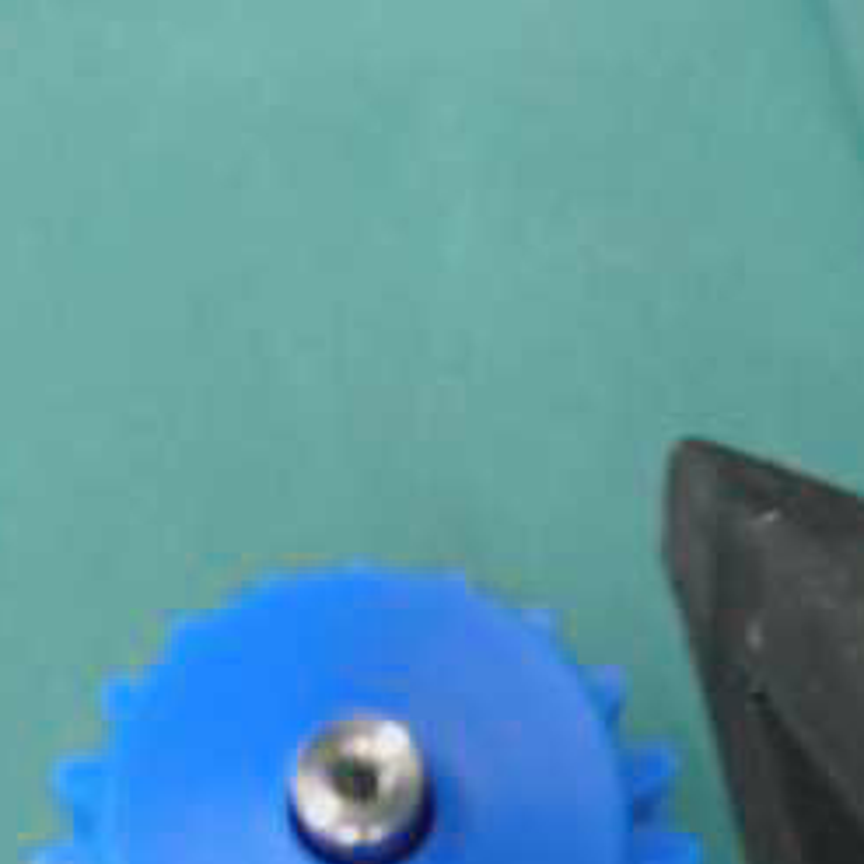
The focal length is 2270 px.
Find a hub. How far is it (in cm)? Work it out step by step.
Position in the image: (355, 778)
Opposite edges: (292, 795), (432, 795)
Size in pixels = 432 − 292 = 140 px
Real size ≈ 1.2 cm
Distance = focal length × real size / size in pixels = 2270 × 1.2 / 140 = 19.5 cm
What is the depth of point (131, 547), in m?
0.269
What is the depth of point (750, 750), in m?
0.147
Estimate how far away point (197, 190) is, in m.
0.295
